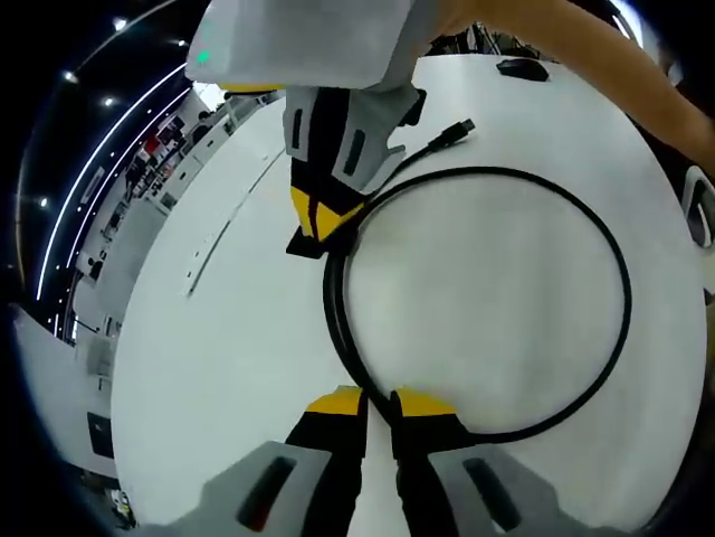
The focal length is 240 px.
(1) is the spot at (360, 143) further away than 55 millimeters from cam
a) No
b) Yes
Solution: b)
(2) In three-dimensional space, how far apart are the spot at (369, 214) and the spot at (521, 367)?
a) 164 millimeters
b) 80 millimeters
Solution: a)
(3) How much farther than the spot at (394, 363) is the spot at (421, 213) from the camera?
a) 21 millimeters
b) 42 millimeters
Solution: b)
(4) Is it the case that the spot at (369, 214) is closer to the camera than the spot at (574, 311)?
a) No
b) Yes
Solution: a)
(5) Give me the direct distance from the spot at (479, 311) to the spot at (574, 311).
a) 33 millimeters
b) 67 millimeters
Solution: b)
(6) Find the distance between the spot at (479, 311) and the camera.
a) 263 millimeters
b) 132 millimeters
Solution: b)
